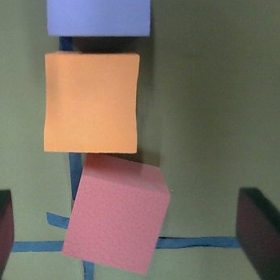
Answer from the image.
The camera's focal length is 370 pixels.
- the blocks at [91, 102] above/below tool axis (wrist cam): Up by 2.6 cm.
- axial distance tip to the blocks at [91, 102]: 7.4 cm.
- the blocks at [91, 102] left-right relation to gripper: Left.
